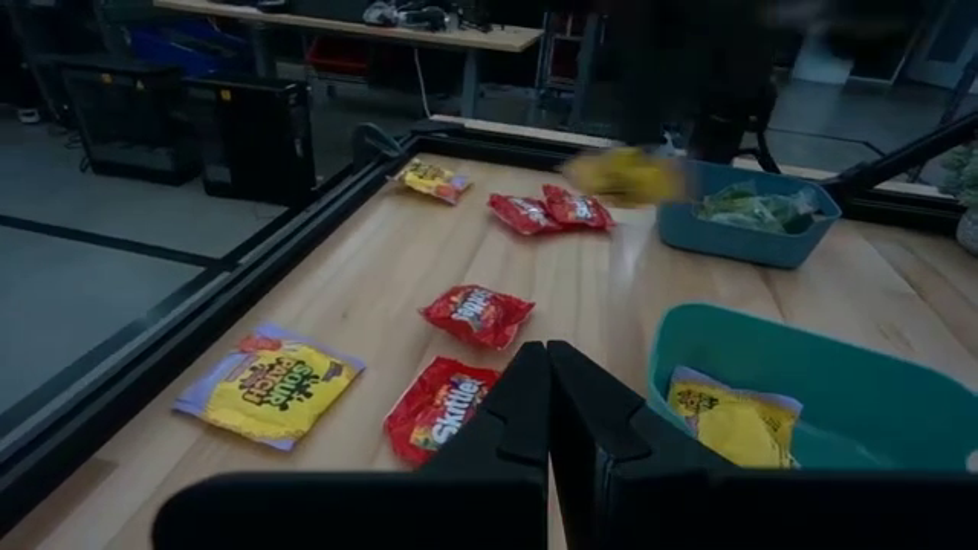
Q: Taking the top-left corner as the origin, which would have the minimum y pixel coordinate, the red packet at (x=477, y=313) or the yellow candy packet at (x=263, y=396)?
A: the red packet
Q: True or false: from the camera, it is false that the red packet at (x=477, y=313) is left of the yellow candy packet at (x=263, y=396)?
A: true
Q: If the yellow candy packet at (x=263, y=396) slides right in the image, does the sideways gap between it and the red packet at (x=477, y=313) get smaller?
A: yes
